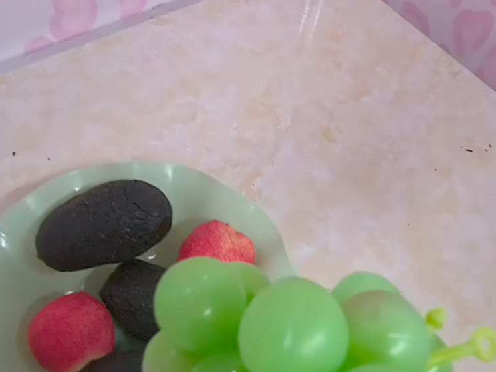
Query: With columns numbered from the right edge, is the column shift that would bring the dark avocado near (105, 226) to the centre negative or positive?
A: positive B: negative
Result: B
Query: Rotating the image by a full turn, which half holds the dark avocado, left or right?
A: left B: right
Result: A
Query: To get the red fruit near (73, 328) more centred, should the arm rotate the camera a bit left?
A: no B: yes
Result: B
